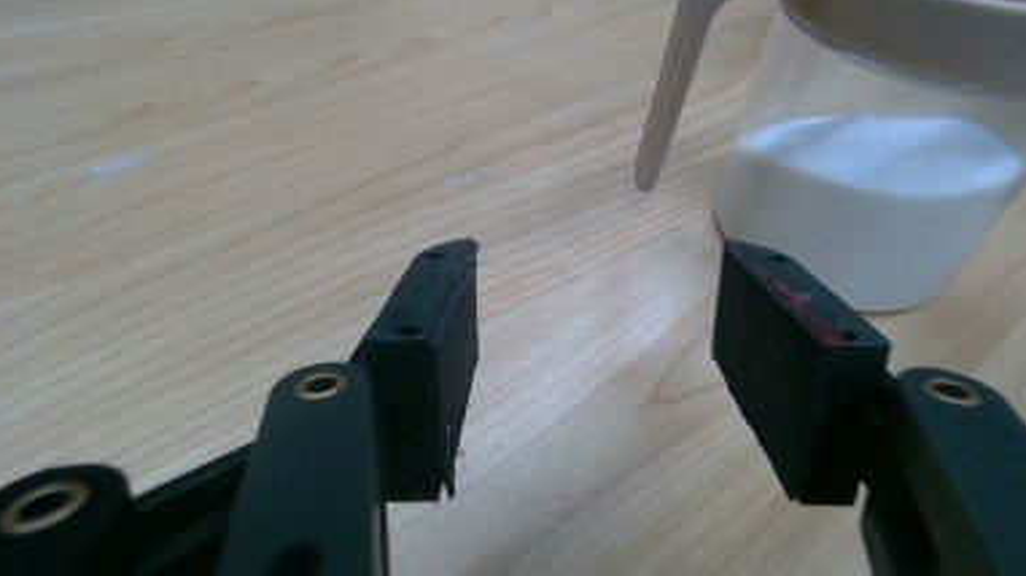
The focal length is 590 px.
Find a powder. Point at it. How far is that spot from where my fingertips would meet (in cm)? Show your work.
Where the fingertips would meet: at (591, 292), depth ≈ 11.4 cm
Powder: at (868, 192), depth ≈ 15.2 cm
Forward = object depth - fingertip depth = 15.2 - 11.4 = 3.8 cm
Right of the fingertips ≈ 7.6 cm
Down from the fingertips ≈ -2.4 cm
Straight-line distance = sqrt(forward^2 + right^2 + down^2) = sqrt(3.8^2 + 7.6^2 + (-2.4)^2) = 8.8 cm
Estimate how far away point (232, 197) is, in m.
0.202
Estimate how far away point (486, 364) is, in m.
0.158
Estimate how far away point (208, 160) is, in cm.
21.7
